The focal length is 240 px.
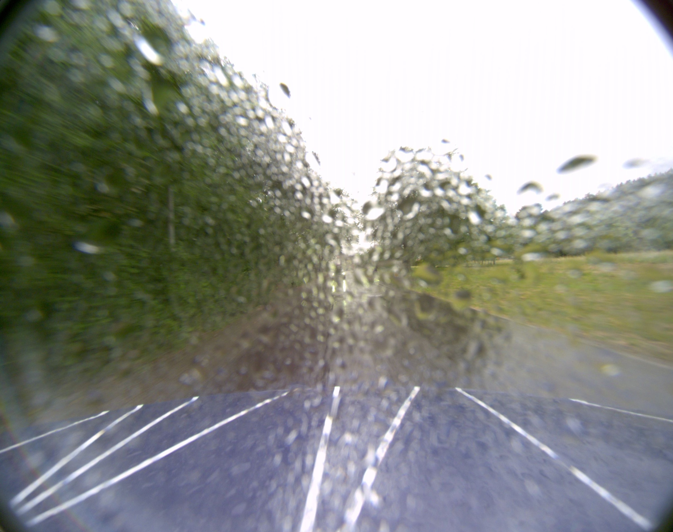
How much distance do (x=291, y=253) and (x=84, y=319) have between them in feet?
40.1

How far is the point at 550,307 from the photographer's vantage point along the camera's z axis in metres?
6.69

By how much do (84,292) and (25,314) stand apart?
57 centimetres

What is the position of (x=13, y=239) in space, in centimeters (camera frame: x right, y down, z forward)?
(-316, -29, 231)

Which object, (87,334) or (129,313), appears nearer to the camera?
(87,334)

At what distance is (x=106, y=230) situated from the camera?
3165 mm

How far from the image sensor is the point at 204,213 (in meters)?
5.76

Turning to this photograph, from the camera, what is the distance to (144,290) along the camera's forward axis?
4224mm

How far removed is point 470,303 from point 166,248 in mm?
9883

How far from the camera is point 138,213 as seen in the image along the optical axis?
13.0 ft

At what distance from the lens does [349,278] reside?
97.1 feet

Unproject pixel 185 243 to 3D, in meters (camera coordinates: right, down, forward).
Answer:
(-3.24, -0.55, 5.02)

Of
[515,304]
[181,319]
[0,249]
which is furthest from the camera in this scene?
[515,304]

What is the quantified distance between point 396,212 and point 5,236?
24.8m

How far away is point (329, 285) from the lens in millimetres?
20208

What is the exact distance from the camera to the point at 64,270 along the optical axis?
2754mm

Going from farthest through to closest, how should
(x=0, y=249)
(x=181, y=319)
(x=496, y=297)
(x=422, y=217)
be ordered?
(x=422, y=217) > (x=496, y=297) > (x=181, y=319) > (x=0, y=249)

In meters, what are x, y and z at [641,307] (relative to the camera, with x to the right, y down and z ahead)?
(6.69, 0.86, 5.21)

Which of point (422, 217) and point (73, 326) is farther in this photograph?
point (422, 217)

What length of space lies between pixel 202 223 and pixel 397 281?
62.3 ft

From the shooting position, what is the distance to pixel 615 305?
5614mm

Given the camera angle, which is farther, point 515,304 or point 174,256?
point 515,304

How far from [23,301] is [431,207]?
2276 cm
